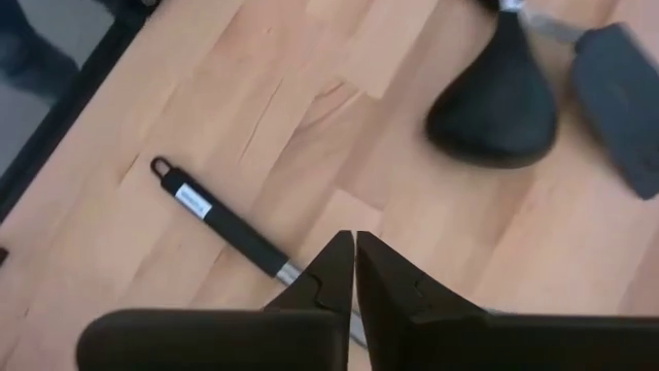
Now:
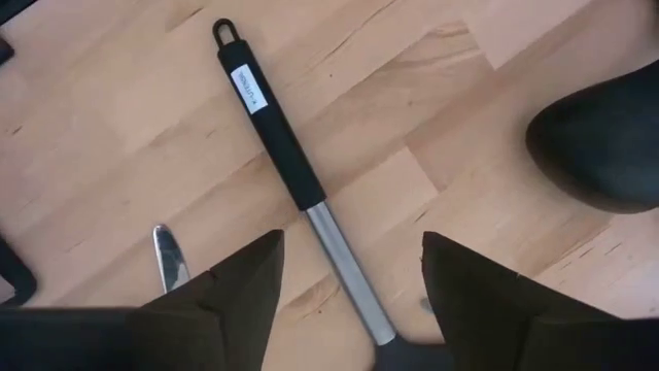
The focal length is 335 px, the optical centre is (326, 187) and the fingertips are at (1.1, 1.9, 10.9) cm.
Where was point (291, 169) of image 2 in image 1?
[251, 247]
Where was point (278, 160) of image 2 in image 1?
[238, 245]
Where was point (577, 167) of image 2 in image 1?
[473, 144]
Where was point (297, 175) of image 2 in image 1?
[257, 251]
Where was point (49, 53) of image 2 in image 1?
[34, 240]
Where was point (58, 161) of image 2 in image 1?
[67, 322]
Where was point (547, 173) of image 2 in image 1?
[457, 157]
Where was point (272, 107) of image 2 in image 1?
[216, 207]
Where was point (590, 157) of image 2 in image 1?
[478, 132]
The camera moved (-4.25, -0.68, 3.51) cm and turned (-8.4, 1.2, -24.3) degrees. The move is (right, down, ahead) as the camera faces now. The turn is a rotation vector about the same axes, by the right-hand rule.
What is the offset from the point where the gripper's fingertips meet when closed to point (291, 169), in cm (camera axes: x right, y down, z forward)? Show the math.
Match in image 1: (251, 247)
Lens distortion: small
Without the rotation = (251, 247) rotated by (8.4, -1.2, 24.3) degrees = (237, 162)
Parallax in x = 237 - 291 = -54 px
Pixels from centre = 237 - 326 = -89 px
Depth = (focal length × move right - pixels from centre × move ahead) / parallax = (335 × (-4.25) - (-89) × 3.51) / (-54) = (-1423.75 - (-312.39)) / (-54) = -1111.36 / (-54) = 20.6 cm
Right of the camera = (x - centre x) × depth / focal length = (291 - 326) × 20.6 / 335 = -2.2 cm
Down from the camera = (y - centre y) × depth / focal length = (169 - 187) × 20.6 / 335 = -1.1 cm
Offset = (right, down, depth) - fingertips = (-2.2, -1.1, 20.6) - (1.1, 1.9, 10.9) = (-3.3, -3.0, 9.7) cm
If I closed now, would that point be between the fingertips? no
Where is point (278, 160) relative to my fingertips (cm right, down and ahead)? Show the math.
Match in image 1: (238, 245)
Lens distortion: small
Without the rotation = (238, 245) rotated by (8.4, -1.2, 24.3) degrees = (225, 154)
Parallax in x = 225 - 278 = -53 px
Pixels from centre = 225 - 326 = -101 px
Depth = (focal length × move right - pixels from centre × move ahead) / parallax = (335 × (-4.25) - (-101) × 3.51) / (-53) = (-1423.75 - (-354.51)) / (-53) = -1069.24 / (-53) = 20.2 cm
Right of the camera = (x - centre x) × depth / focal length = (278 - 326) × 20.2 / 335 = -2.9 cm
Down from the camera = (y - centre y) × depth / focal length = (160 - 187) × 20.2 / 335 = -1.6 cm
Offset = (right, down, depth) - fingertips = (-2.9, -1.6, 20.2) - (1.1, 1.9, 10.9) = (-4.0, -3.5, 9.3) cm
If I closed now, would that point be between the fingertips? no
